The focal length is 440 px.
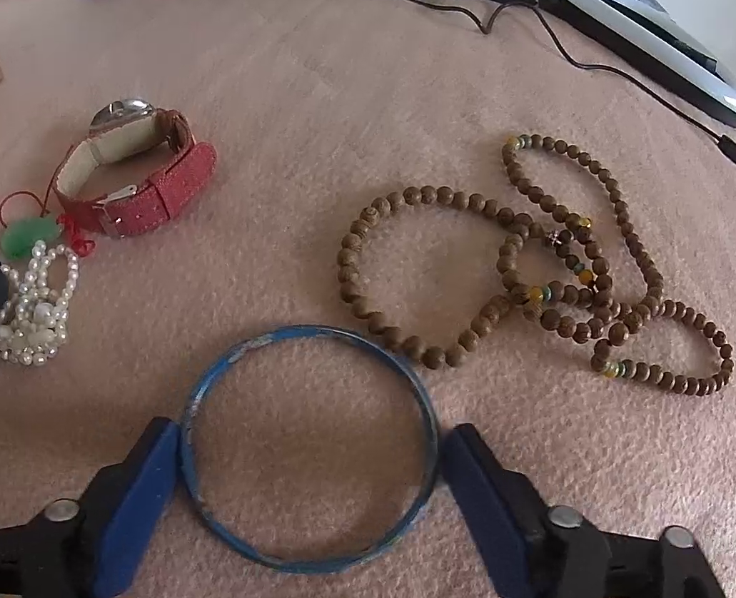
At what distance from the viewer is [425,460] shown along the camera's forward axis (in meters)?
0.11

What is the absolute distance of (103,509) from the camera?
6.6 cm

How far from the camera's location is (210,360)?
0.12 m

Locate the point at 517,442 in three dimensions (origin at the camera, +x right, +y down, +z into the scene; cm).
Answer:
(4.5, 4.1, 11.9)

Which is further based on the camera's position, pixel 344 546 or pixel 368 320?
pixel 368 320

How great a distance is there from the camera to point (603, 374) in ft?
0.43

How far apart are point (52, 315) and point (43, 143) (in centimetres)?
10.6

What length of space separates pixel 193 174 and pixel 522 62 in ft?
0.71

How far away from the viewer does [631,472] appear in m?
0.12

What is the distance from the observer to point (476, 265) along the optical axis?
0.485 ft

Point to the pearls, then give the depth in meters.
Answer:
[38, 313], 0.119 meters

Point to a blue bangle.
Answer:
(306, 337)

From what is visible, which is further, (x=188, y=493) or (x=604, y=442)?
(x=604, y=442)

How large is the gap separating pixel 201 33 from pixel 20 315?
200mm

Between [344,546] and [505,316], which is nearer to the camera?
[344,546]

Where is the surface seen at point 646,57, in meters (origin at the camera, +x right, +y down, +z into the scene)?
(0.232, -0.192, 0.262)

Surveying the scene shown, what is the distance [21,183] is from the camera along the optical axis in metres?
0.15

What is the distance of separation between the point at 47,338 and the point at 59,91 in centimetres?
16.6

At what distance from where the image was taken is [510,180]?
17.1 centimetres
